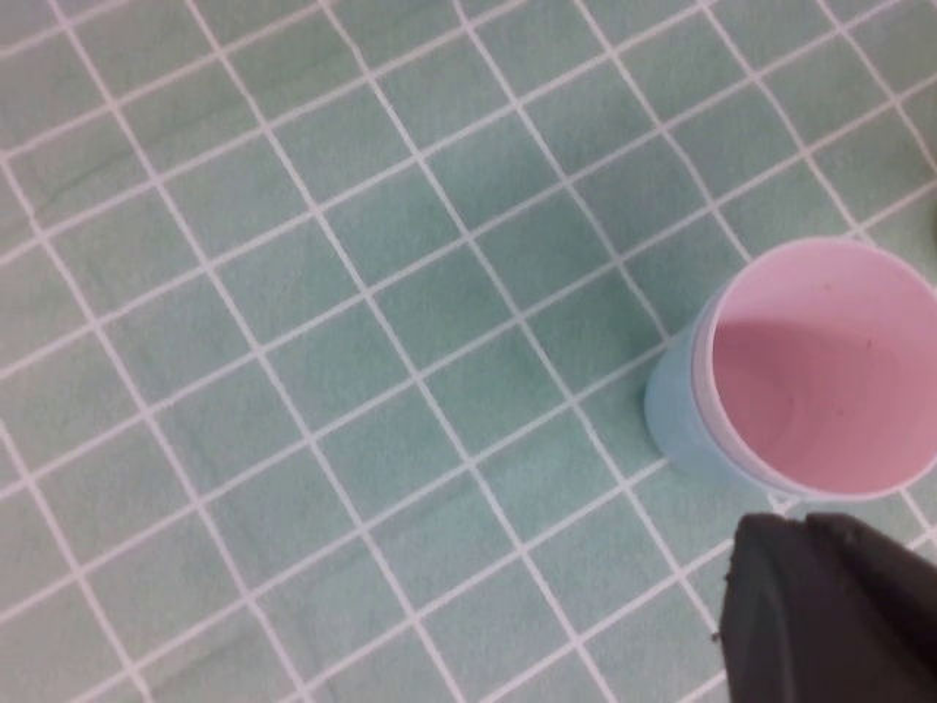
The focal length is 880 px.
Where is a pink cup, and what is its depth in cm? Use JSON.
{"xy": [820, 374], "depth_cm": 30.3}
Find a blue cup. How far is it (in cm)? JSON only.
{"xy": [677, 425], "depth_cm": 28.3}
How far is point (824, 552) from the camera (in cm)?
10.0
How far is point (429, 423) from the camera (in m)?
0.32
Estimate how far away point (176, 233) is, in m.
0.33
